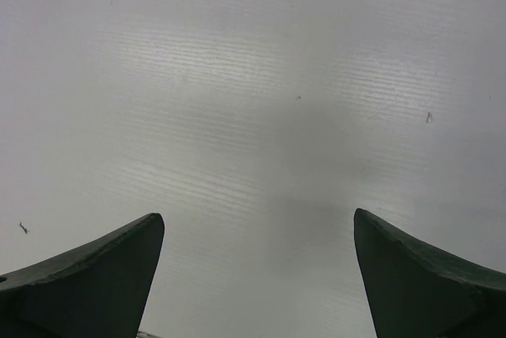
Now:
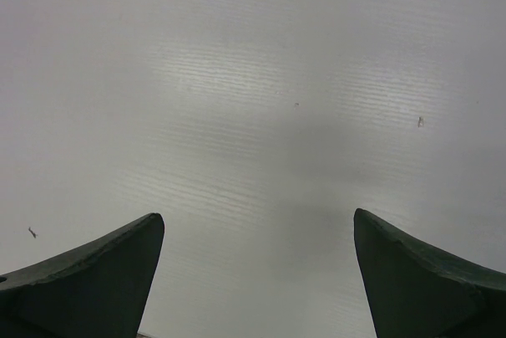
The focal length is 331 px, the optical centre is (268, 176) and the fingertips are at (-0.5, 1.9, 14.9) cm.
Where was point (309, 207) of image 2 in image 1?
[309, 204]
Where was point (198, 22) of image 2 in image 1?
[194, 8]
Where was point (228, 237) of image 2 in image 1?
[226, 234]
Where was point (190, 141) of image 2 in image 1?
[187, 136]
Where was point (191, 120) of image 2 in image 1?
[188, 114]
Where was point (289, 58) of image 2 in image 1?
[291, 49]
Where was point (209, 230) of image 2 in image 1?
[207, 227]
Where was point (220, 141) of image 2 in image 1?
[218, 136]
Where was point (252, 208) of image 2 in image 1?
[251, 205]
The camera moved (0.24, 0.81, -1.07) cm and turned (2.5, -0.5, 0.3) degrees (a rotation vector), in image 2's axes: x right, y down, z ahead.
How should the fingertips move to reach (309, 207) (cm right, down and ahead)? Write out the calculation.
Match in image 1: (309, 204)
Lens distortion: small, but there's too little parallax to triangulate reliably
Estimated depth ~ 26.0 cm
Right of the camera = (x - centre x) * depth / focal length = (309 - 268) * 26.0 / 331 = 3.2 cm
Down from the camera = (y - centre y) * depth / focal length = (207 - 176) * 26.0 / 331 = 2.4 cm
From the fingertips = (right, down, depth) - fingertips = (3.2, 2.4, 26.0) - (-0.5, 1.9, 14.9) = (3.7, 0.5, 11.1) cm
Is that point where the fingertips would close? no
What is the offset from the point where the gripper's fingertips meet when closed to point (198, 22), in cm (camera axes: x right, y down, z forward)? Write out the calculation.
Match in image 1: (194, 8)
Lens distortion: small
Corrected for the turn = (194, 8) rotated by (-2.5, 0.5, -0.3) degrees = (198, 26)
Disparity in y = 26 - 22 = 4 px, too small to triangulate
Estimated depth ~ 25.6 cm
Right of the camera = (x - centre x) * depth / focal length = (198 - 268) * 25.6 / 331 = -5.4 cm
Down from the camera = (y - centre y) * depth / focal length = (22 - 176) * 25.6 / 331 = -11.9 cm
From the fingertips = (right, down, depth) - fingertips = (-5.4, -11.9, 25.6) - (-0.5, 1.9, 14.9) = (-4.9, -13.8, 10.7) cm
Is that point where the fingertips would close? no
